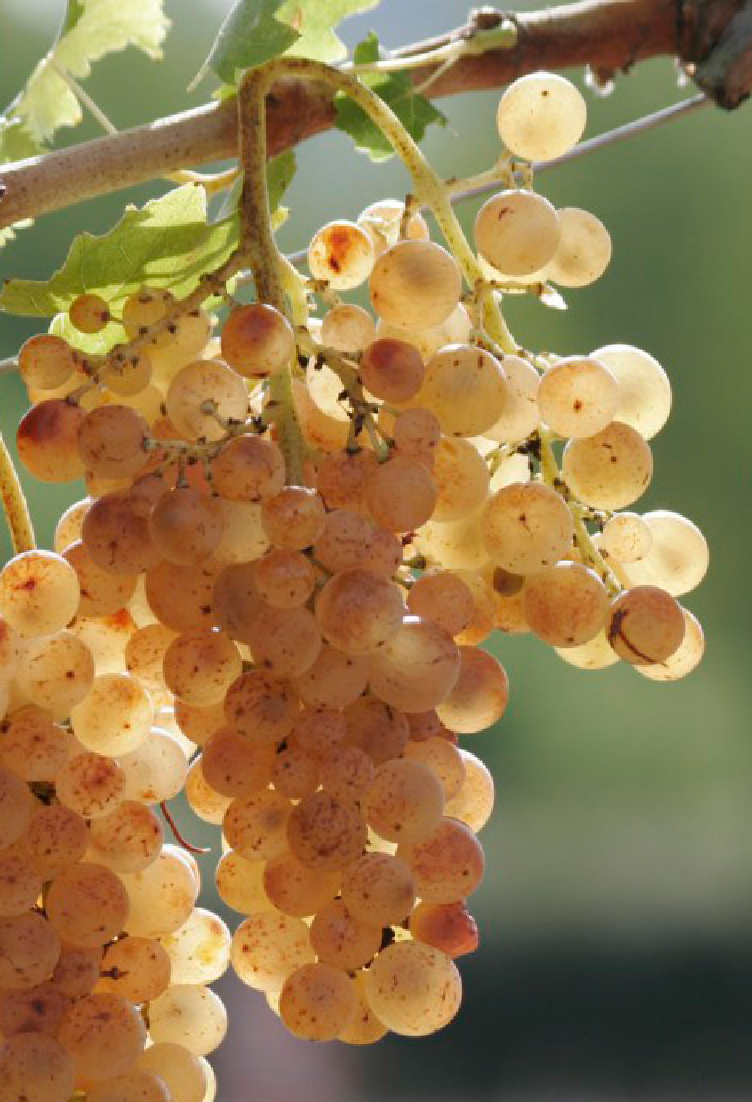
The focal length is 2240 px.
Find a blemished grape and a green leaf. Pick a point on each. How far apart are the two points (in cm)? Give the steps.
Blemished grape: at (413, 989), depth ≈ 33.1 cm
Green leaf: at (391, 96), depth ≈ 40.3 cm
Gap across the image ≈ 14.7 cm
Depth gap = 40.3 - 33.1 = 7.2 cm
Distance = √(gap across the image² + depth gap²) = √(14.7² + 7.2²) = 16.4 cm
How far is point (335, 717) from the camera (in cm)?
32.9
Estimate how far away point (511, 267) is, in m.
0.354
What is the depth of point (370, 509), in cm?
32.9
